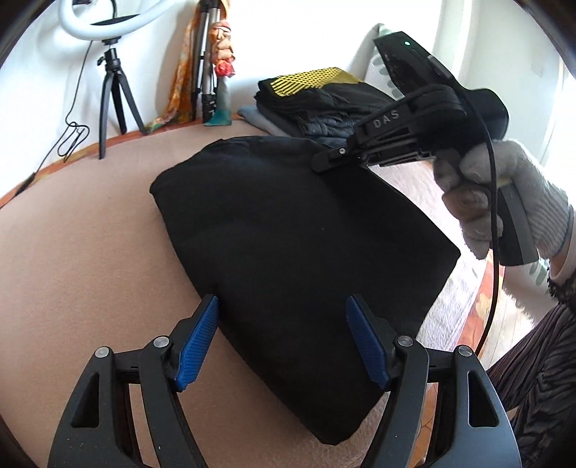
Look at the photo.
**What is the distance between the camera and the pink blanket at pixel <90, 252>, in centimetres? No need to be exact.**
15 cm, roughly.

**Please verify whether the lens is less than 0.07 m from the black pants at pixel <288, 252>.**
no

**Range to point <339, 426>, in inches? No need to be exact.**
Depth: 3 in.

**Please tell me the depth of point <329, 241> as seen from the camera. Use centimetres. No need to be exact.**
14 cm or so.

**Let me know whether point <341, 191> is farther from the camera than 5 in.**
yes

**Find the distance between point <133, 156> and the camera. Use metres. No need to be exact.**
Somewhere near 0.27 m.

